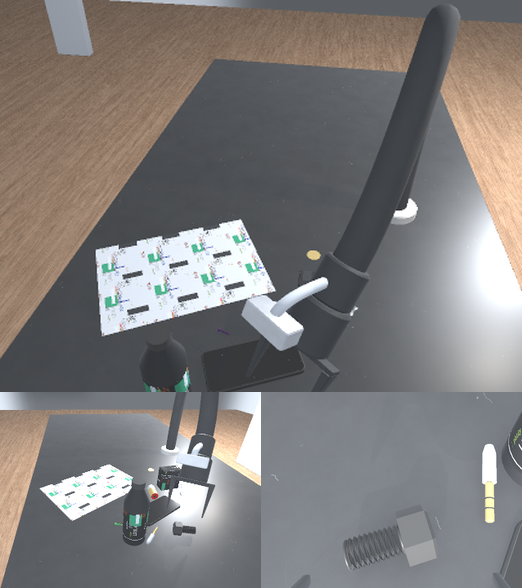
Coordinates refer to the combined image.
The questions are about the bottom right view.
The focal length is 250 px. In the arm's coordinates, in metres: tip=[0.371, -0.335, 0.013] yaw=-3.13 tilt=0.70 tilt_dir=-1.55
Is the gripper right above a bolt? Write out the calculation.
Bolt: pixel (391, 541)
Where the gripper would land if lowered vertically: (408, 580)
Offset right in the picture ≈ -0.009 m
Offset up in the picture ≈ 0.021 m
Picture right, in the arm's axes = (cos(yaw), sin(yaw)) = (cos(-3.13), sin(-3.13)) = (-1.000, -0.012)
Picture up, in the arm's axes = (-sin(yaw), cos(yaw)) = (0.012, -1.000)
Move = offset right × picture right + offset up × picture up = -0.009 × (-1.000, -0.012) + 0.021 × (0.012, -1.000) = (0.009, -0.021) m
New position = tip + move = (0.371, -0.335) + (0.009, -0.021) = (0.380, -0.356) m
Distance to move = √(0.009² + (-0.021)²) = 0.023 m
Lined up (within 0.02 m)? 0.023 ≥ 0.02, so no
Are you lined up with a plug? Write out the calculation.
Plug: pixel (489, 480)
Where the gripper would land if lowered vertically: (408, 580)
Offset right in the picture ≈ 0.059 m
Offset up in the picture ≈ 0.065 m
Picture right, in the arm's axes = (cos(yaw), sin(yaw)) = (cos(-3.13), sin(-3.13)) = (-1.000, -0.012)
Picture up, in the arm's axes = (-sin(yaw), cos(yaw)) = (0.012, -1.000)
Move = offset right × picture right + offset up × picture up = 0.059 × (-1.000, -0.012) + 0.065 × (0.012, -1.000) = (-0.058, -0.066) m
New position = tip + move = (0.371, -0.335) + (-0.058, -0.066) = (0.313, -0.401) m
Distance to move = √((-0.058)² + (-0.066)²) = 0.088 m
Lined up (within 0.02 m)? 0.088 ≥ 0.02, so no
